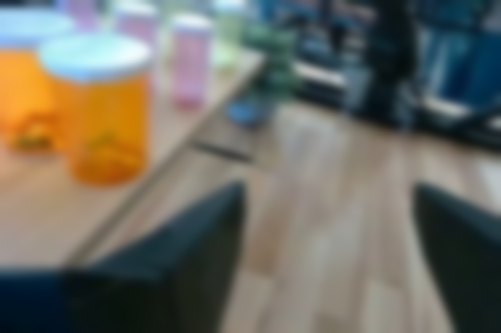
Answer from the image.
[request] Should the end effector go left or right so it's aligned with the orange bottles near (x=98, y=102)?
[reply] left
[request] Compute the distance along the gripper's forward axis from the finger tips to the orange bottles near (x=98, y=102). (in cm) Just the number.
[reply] 5.5
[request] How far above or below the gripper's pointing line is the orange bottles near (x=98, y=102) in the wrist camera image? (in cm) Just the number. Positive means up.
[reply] 1.7
